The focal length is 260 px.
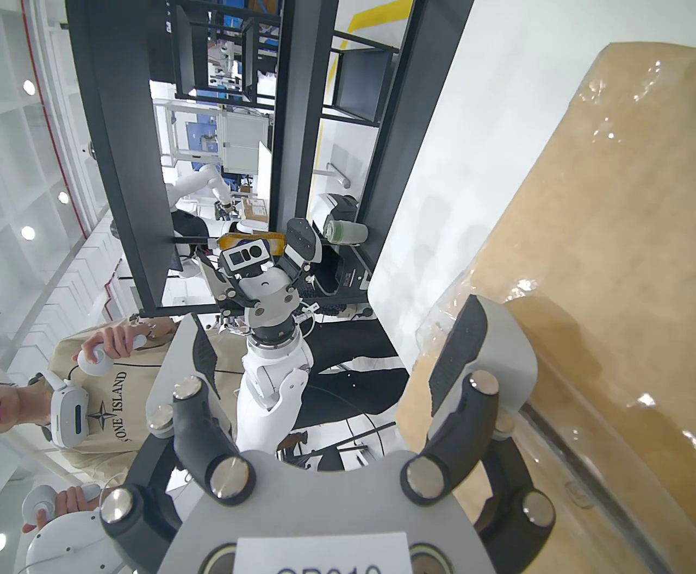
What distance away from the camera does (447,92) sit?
0.36 metres

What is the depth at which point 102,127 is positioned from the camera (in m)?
0.37

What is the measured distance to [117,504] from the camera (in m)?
0.05

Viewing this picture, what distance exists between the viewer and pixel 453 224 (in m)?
0.36

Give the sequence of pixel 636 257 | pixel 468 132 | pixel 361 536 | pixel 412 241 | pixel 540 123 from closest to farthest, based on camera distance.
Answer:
pixel 361 536, pixel 636 257, pixel 540 123, pixel 468 132, pixel 412 241

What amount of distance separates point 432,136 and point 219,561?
0.47 meters

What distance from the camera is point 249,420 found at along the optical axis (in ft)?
1.40

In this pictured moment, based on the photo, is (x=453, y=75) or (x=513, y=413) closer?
(x=513, y=413)

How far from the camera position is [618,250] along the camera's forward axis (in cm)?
8.1

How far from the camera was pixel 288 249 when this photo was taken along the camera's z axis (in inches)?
12.51

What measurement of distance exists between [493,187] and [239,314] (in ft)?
1.08

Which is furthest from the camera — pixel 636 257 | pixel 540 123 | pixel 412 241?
pixel 412 241

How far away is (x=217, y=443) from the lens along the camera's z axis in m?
0.06

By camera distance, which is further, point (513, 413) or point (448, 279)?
point (448, 279)

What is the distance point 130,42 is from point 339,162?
179.2 cm

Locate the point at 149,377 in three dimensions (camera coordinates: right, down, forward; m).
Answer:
(-0.535, 0.254, 0.691)

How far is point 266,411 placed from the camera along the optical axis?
41.1cm

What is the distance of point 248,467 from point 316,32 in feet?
1.76

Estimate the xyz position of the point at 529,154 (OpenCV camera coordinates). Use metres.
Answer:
(0.188, -0.133, 0.259)

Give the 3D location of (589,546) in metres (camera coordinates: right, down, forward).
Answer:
(0.091, 0.098, 0.086)

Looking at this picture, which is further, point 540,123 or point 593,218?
point 540,123

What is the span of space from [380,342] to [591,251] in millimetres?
882

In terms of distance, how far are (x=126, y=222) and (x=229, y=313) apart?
1.144 ft
